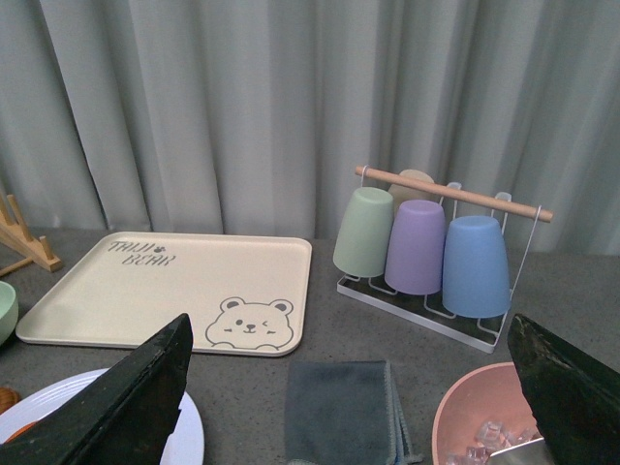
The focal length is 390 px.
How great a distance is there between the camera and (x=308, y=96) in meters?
0.612

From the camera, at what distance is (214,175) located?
2.251 ft

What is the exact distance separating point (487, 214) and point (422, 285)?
0.121m

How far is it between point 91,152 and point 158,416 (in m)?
0.687

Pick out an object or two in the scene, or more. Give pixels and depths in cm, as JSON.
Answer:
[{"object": "pink bowl", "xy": [484, 418], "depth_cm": 36.0}, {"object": "cup rack", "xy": [418, 309], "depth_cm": 54.1}]

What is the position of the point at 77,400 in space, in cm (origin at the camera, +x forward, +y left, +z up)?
(6.9, 4.2, -2.9)

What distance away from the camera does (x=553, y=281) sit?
2.054ft

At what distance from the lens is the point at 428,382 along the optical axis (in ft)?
1.469

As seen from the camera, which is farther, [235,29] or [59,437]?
[235,29]

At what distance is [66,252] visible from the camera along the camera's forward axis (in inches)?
26.94

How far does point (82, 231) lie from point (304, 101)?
0.500 metres

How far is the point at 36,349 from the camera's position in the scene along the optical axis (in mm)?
488

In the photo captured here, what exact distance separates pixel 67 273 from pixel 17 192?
0.240 m

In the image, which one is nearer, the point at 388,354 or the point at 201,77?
the point at 388,354

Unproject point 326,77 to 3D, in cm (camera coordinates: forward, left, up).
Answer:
(61.1, -2.6, 25.3)

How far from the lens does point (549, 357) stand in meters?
0.084

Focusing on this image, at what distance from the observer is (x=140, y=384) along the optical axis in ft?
0.246

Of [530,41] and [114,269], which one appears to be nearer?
[530,41]
